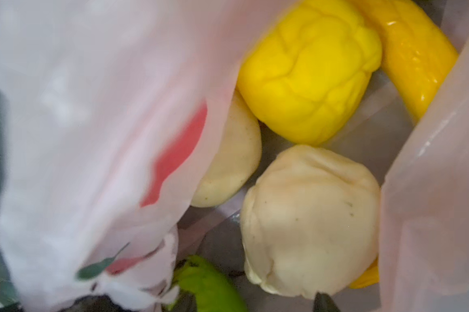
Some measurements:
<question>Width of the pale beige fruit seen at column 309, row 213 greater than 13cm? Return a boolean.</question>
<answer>false</answer>
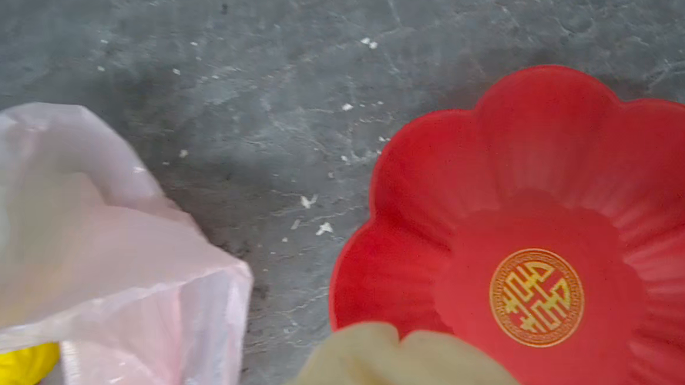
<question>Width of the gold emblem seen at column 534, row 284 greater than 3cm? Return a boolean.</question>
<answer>true</answer>
